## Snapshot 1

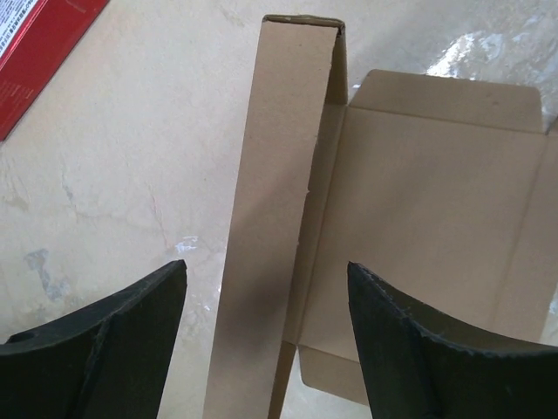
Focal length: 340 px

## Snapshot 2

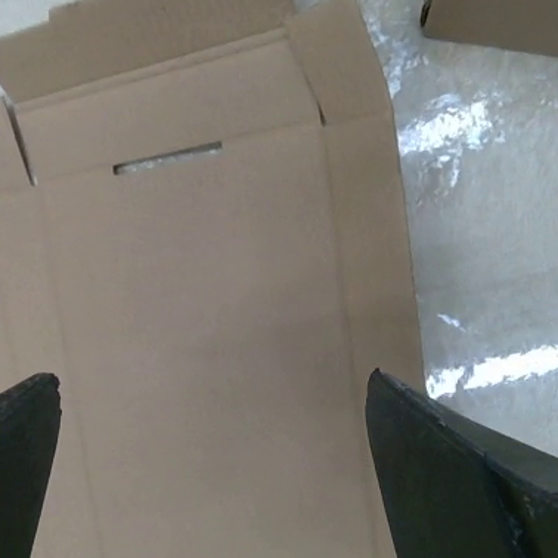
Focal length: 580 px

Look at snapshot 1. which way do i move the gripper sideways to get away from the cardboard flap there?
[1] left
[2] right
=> [1]
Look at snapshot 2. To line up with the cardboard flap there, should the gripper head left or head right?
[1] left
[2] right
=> [1]
